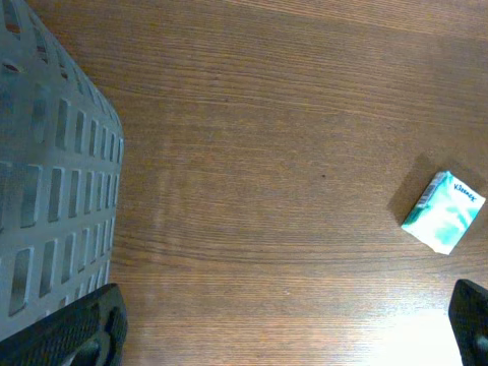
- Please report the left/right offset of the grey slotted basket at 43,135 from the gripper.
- Left: 11.1 cm.
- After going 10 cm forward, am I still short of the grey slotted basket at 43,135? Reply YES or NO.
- NO.
